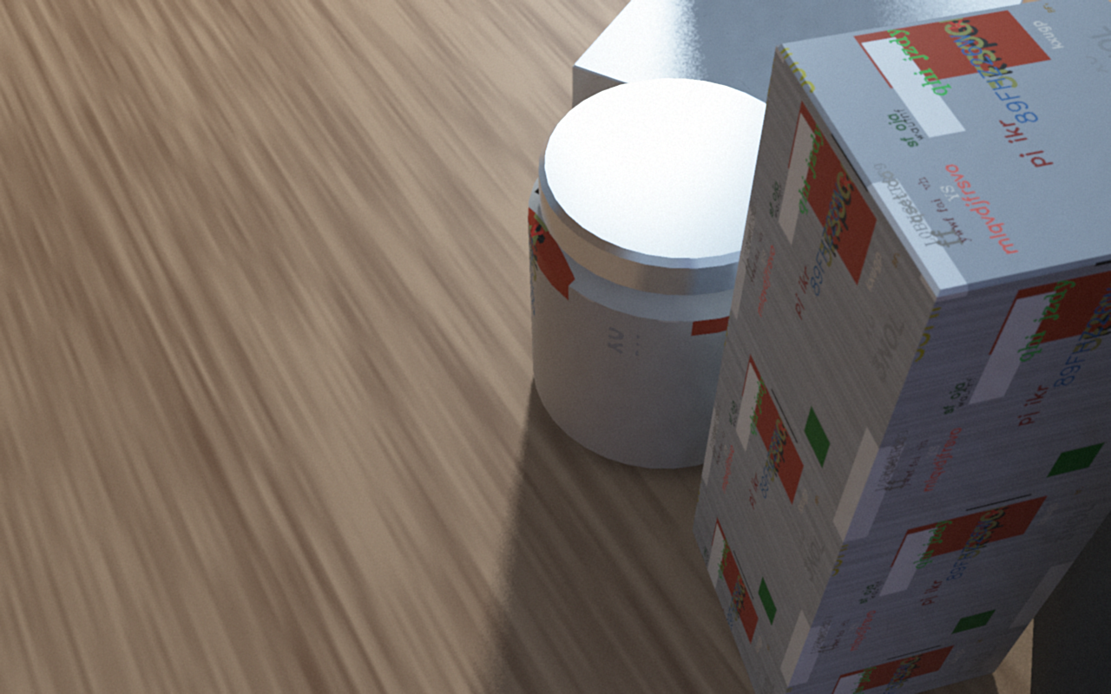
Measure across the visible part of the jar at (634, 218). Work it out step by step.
Real size: about 12.4 cm
Edges: (595, 452), (659, 79)
Apparent size = sqrt((659 - 595)^2 + (452 - 79)^2) = 378 px
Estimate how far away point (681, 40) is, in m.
0.490
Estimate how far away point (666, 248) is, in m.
0.309
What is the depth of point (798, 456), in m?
0.257
